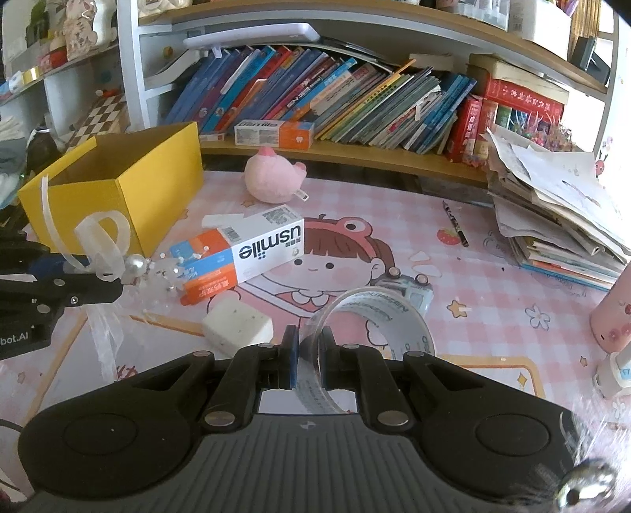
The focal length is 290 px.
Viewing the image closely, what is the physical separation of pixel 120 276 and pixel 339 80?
0.51m

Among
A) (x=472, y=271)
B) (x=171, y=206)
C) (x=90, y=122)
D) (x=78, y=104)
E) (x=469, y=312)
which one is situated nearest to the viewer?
(x=469, y=312)

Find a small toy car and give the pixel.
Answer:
[406,289]

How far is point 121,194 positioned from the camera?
27.0 centimetres

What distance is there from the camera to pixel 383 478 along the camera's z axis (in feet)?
0.13

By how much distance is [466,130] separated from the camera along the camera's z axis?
468 mm

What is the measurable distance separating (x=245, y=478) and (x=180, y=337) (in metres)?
0.25

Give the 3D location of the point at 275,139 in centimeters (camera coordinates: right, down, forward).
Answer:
(-5.5, -22.5, 50.8)

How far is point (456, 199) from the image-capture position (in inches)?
21.78

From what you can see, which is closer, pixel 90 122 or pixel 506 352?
pixel 506 352

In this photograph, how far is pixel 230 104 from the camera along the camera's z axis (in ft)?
1.73

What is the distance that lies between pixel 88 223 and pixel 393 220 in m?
0.39

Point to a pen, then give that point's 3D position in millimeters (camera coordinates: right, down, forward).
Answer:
[455, 223], at (237, -61, 419)

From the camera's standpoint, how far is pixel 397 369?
0.08 meters

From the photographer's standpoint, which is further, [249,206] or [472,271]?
[249,206]

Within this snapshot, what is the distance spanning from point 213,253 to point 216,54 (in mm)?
414

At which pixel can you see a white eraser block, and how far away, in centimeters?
[236,327], 24.0 centimeters

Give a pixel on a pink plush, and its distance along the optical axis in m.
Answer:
(273, 180), 0.395 m

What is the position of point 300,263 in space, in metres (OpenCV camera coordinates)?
(-0.006, 0.002, 0.346)

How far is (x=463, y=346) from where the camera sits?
26.1 cm

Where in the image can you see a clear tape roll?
(378,315)

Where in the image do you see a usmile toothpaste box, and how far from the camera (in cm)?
(240,252), 29.4 cm

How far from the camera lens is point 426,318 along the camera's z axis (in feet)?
0.95
